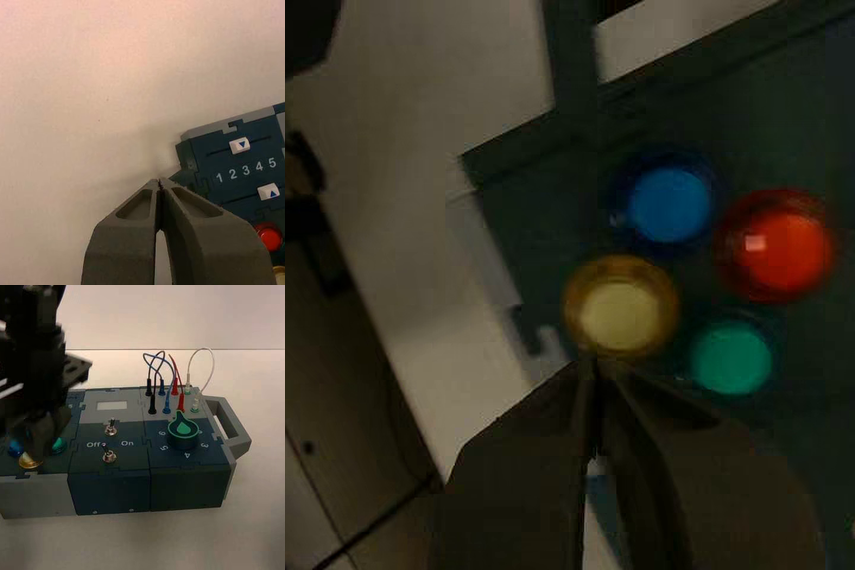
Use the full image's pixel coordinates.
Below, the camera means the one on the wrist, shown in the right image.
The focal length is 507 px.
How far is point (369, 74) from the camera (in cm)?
23.2
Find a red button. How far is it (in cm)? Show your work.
Pixel: (785, 252)
Opposite edges: (756, 192), (790, 300)
Apparent size = sqrt((790 - 756)^2 + (300 - 192)^2) = 113 px
Real size: about 3.2 cm
Distance from the camera = focal length * real size / apparent size = 507 * 3.2 / 113 = 14.4 cm
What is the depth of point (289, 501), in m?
0.344
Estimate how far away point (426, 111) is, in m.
0.232
